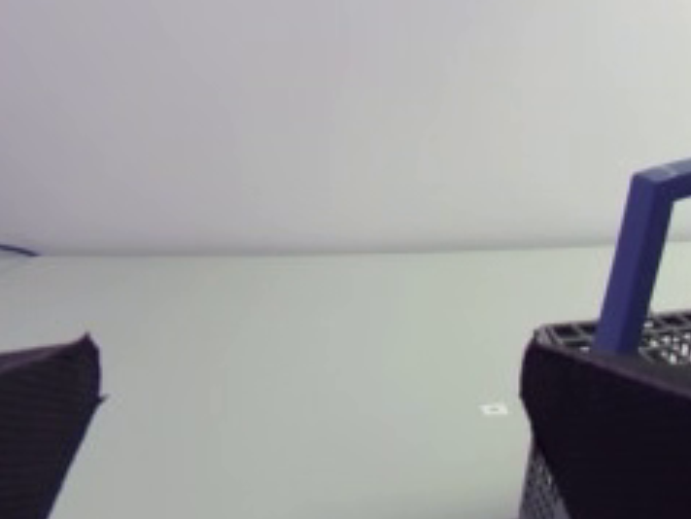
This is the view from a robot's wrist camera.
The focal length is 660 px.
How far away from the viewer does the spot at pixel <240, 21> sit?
~0.728 meters

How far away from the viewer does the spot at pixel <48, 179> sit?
~0.768 meters

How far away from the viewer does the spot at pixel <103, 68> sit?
~0.731 meters

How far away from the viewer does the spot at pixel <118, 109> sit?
~0.749 meters

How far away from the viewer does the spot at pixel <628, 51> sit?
~0.772 meters

